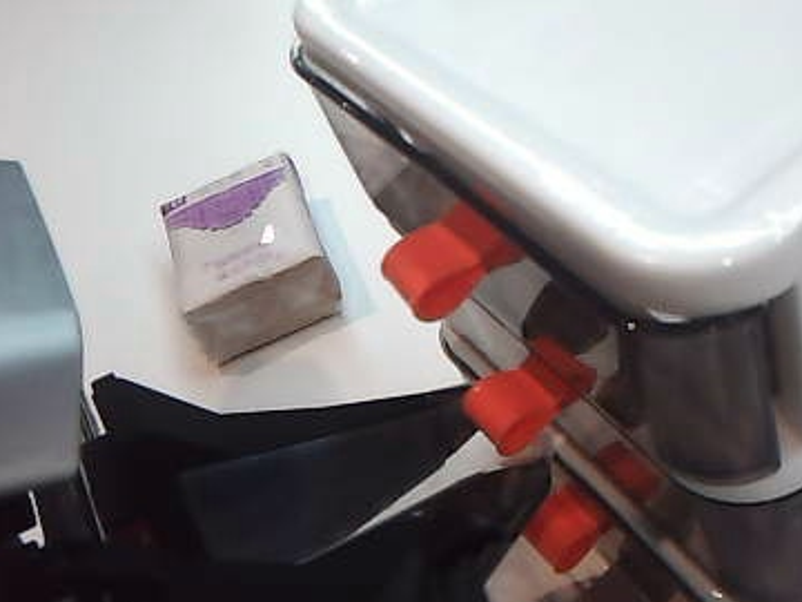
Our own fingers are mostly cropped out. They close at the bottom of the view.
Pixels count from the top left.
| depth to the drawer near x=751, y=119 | 15 cm. |
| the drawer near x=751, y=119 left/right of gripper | Right. |
